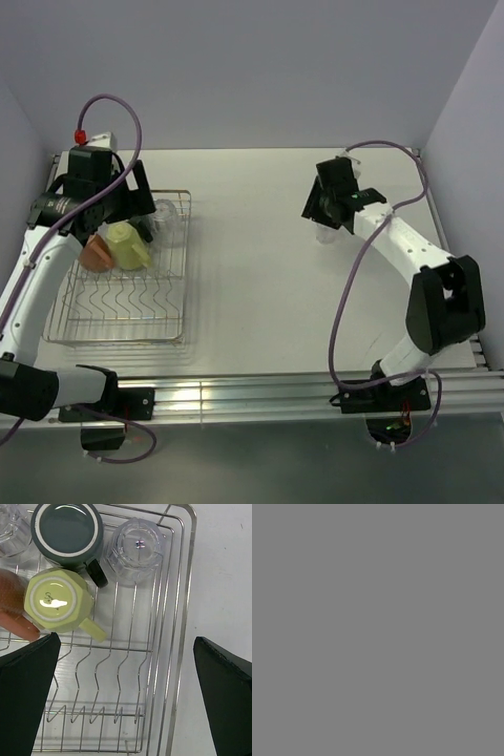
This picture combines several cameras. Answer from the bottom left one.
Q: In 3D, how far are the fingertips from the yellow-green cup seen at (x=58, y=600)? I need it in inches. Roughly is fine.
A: 5 in
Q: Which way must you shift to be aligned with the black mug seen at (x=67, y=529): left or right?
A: left
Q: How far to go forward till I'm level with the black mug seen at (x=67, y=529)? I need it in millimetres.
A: 165 mm
